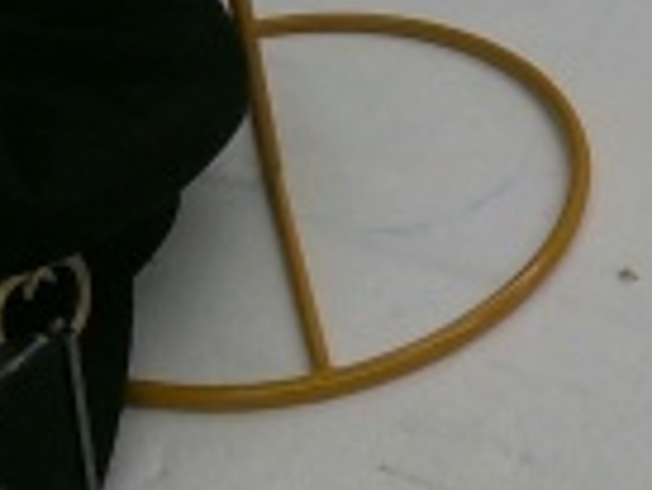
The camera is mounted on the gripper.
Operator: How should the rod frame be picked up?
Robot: Close the gripper gently around one of its thin bars and lift slowly so it doesn't twist or slip.
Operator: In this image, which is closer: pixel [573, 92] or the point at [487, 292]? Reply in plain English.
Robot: That's the point at [487, 292].
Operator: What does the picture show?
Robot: A curved yellow-brown rod frame with a straight crossbar lies on a pale surface, with a dark shape covering the left side.
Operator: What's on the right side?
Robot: It is a rounded loop made of a thin yellow-brown rod.
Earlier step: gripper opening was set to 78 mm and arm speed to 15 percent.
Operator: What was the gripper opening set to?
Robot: 78 mm
